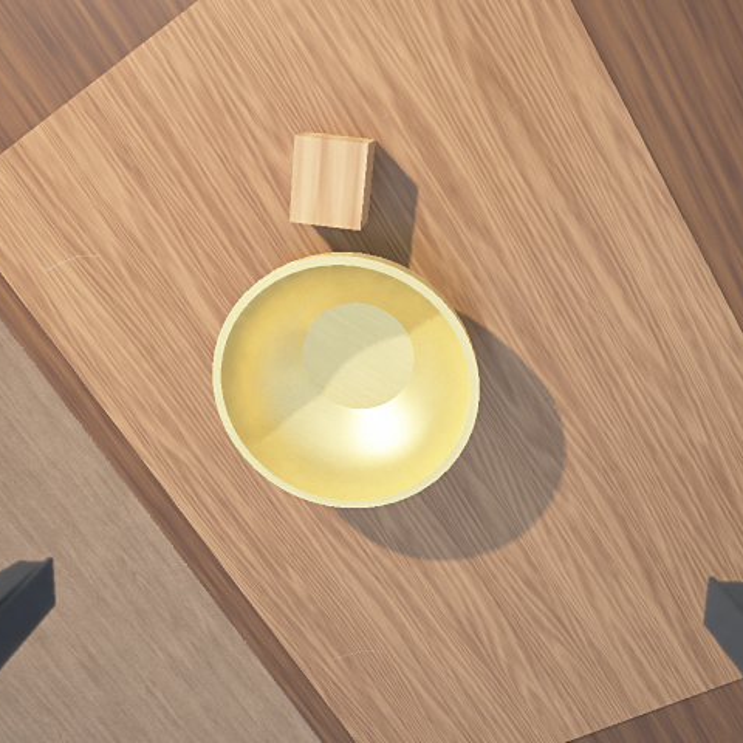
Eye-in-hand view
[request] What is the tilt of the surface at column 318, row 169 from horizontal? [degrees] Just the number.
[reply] 0
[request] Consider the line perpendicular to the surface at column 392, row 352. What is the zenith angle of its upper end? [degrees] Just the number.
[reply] 0
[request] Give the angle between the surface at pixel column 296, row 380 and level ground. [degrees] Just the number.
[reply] 33
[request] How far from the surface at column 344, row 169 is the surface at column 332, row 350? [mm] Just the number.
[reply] 102
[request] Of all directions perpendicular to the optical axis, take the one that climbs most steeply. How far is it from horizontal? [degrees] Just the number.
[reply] 22
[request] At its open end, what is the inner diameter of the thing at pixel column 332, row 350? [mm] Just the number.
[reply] 124
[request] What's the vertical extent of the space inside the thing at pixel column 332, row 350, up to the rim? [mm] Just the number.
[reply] 48
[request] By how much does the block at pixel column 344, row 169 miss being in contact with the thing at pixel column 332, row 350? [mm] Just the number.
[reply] 12
